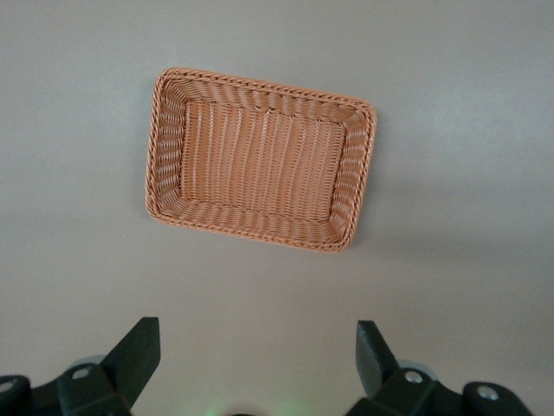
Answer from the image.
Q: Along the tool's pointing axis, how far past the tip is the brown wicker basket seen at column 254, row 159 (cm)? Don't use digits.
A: Forty-three centimetres.
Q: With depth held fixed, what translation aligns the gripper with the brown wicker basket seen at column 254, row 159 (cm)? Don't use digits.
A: Left: three centimetres and up: eleven centimetres.
